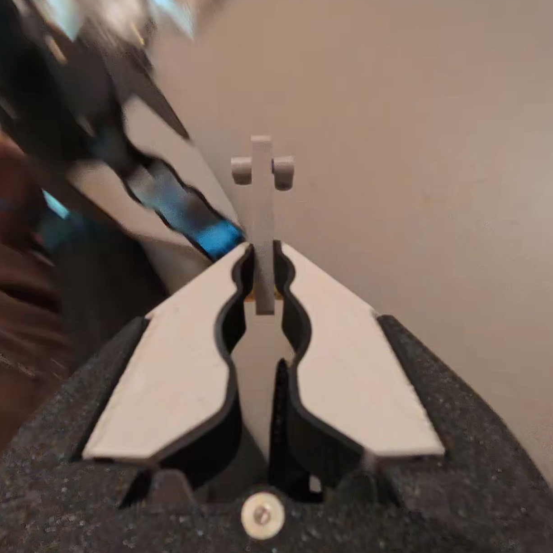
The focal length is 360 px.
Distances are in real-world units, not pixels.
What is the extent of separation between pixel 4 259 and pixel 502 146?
407 millimetres

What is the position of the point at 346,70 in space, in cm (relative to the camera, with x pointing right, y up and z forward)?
(4.8, 14.5, 26.2)

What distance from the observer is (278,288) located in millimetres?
133

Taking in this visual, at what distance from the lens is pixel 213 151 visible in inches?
12.65

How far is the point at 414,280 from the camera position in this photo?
180 millimetres

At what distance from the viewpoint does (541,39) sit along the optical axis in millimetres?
190

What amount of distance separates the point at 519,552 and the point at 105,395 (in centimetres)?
7.3

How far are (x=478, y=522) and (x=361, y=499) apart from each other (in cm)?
1.7

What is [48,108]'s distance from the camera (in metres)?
0.22

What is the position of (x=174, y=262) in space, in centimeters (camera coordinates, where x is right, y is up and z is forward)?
(-8.4, 1.1, 29.5)

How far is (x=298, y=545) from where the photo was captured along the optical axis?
0.157 ft

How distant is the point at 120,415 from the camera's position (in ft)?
0.23

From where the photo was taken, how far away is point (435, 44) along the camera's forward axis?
227 millimetres

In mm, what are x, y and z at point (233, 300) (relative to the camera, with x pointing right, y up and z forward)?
(-12, -7, 102)

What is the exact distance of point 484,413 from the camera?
2.78 inches
